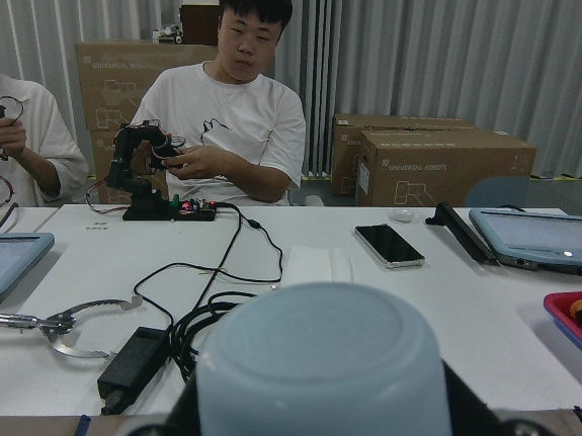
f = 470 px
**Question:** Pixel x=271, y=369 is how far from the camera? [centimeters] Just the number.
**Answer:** 9.7

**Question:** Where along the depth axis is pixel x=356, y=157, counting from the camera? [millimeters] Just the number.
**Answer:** 3011

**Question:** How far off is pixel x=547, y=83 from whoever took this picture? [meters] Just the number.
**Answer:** 3.294

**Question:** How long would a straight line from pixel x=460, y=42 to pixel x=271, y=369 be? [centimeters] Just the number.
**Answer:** 349.1

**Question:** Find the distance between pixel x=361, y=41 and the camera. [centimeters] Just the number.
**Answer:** 313.0

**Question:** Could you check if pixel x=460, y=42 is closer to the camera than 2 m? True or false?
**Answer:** False.

